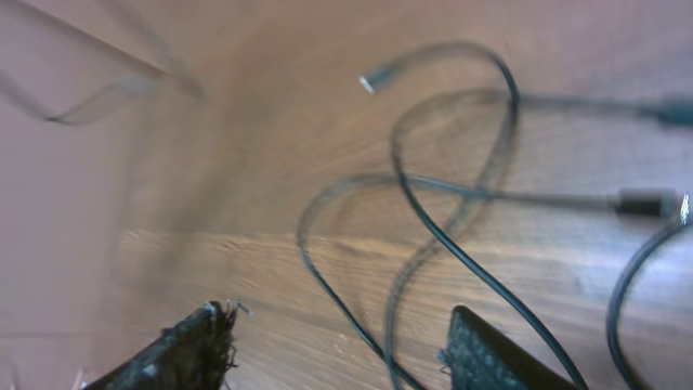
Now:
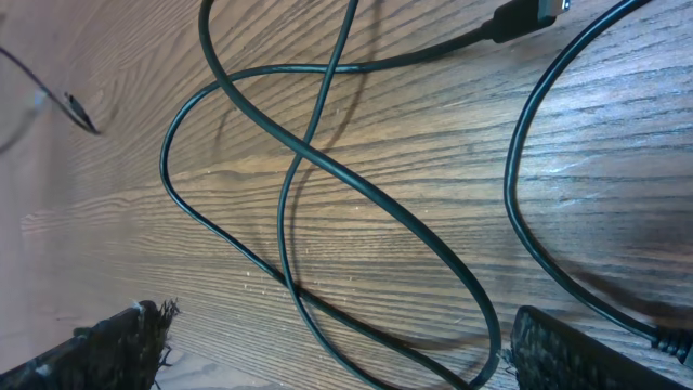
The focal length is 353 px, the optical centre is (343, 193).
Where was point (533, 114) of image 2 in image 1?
[637, 267]
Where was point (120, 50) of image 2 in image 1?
[264, 124]
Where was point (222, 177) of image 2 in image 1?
[336, 246]
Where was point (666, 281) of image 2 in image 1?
out of view
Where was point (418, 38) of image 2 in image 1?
[540, 183]
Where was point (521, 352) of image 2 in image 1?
on the gripper
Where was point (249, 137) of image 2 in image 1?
[370, 220]
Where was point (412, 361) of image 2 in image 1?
out of view
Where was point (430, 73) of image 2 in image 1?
[547, 212]
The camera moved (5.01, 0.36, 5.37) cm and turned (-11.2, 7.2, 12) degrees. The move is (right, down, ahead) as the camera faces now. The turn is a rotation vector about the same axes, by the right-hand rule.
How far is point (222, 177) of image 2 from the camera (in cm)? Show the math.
In image 1: (336, 246)
Lens distortion: small
With the camera's turn undone = (336, 246) rotated by (11.2, -7.2, -12) degrees = (296, 182)
Disparity in x = 296 − 222 = 74 px
Pixels from centre = 296 − 343 = -47 px
Depth = (focal length × move right − pixels from centre × move ahead) / disparity = (353 × 5.01 − (-47) × 5.37) / 74 = (1768.53 − (-252.39)) / 74 = 2020.92 / 74 = 27.3 cm
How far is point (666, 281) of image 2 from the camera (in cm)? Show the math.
In image 1: out of view, so can't triangulate
Estimated depth ≈ 12.1 cm
